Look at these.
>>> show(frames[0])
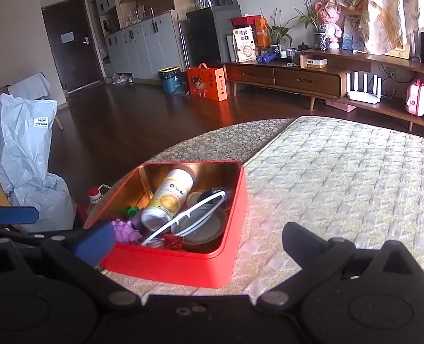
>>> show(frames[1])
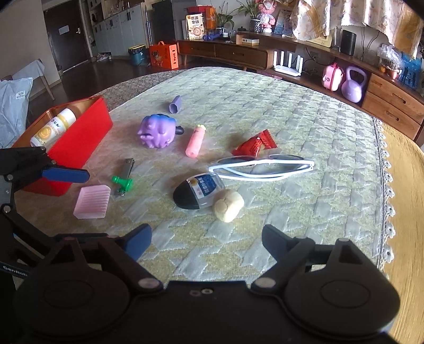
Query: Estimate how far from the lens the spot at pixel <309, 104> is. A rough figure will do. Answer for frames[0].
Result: 6 ft
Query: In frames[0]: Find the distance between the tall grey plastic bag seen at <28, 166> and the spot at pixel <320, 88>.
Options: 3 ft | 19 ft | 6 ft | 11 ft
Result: 6 ft
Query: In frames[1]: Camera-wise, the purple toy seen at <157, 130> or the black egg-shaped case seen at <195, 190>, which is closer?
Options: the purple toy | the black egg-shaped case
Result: the black egg-shaped case
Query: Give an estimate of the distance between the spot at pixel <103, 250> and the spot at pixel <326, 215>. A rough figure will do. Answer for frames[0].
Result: 1 ft
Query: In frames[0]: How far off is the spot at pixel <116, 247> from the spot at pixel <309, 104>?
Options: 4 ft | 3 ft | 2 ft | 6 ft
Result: 6 ft
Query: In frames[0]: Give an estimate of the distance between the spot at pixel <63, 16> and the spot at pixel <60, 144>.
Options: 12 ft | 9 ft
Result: 12 ft
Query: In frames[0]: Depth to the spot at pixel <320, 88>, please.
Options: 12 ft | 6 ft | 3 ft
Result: 6 ft
